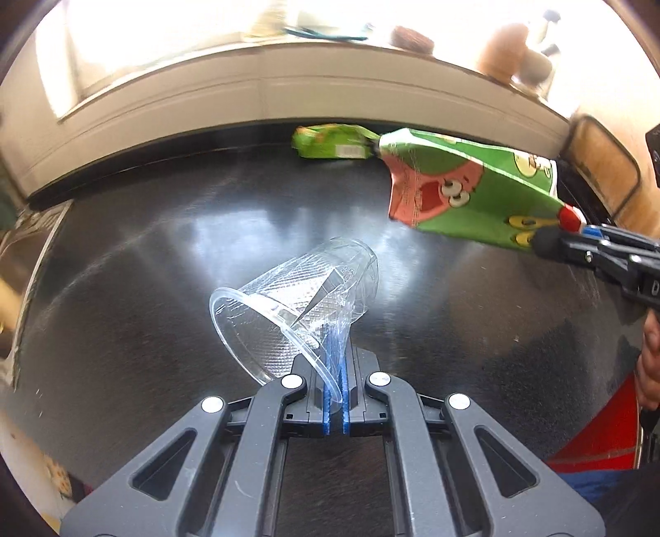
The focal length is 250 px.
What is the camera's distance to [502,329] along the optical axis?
8.81 inches

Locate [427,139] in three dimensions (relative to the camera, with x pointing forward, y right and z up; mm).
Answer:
(118, 53, 70)

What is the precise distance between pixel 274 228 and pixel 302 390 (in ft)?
0.734

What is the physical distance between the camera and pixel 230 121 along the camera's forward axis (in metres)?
0.340

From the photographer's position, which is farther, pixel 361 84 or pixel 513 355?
pixel 361 84

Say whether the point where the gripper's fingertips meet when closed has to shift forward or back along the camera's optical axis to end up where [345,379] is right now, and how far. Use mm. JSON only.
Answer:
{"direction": "back", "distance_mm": 46}

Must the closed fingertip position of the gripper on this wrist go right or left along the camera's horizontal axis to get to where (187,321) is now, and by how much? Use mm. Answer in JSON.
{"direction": "left", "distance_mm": 135}

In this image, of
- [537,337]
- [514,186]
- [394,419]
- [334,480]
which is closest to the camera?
[394,419]

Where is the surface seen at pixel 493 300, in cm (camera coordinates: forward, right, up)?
(24.3, 18.3, -3.5)

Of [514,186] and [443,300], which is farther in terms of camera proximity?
[443,300]

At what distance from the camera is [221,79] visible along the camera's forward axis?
0.275m

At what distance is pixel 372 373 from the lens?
0.271ft

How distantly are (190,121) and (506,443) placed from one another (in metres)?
0.489

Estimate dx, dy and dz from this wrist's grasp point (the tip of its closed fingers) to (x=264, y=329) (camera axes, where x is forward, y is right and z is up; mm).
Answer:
(11, -38, 0)

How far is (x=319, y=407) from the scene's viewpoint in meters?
0.073

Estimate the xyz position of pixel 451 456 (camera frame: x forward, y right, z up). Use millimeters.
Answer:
(51, 34, -53)

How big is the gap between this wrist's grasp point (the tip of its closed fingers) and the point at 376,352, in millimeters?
95

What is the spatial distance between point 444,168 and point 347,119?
12.14 inches

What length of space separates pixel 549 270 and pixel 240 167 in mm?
487

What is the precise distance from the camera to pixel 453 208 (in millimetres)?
127

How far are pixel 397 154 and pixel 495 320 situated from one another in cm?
21.2

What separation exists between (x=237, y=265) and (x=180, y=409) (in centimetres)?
15.2

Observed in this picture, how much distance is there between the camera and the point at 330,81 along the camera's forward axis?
0.306m

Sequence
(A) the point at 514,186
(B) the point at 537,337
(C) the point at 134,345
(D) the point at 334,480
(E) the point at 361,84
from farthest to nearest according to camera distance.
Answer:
(E) the point at 361,84 > (B) the point at 537,337 > (C) the point at 134,345 > (D) the point at 334,480 > (A) the point at 514,186

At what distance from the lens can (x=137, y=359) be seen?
0.594 ft

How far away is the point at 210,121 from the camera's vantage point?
1.088ft

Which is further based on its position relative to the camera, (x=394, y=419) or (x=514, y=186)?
(x=514, y=186)
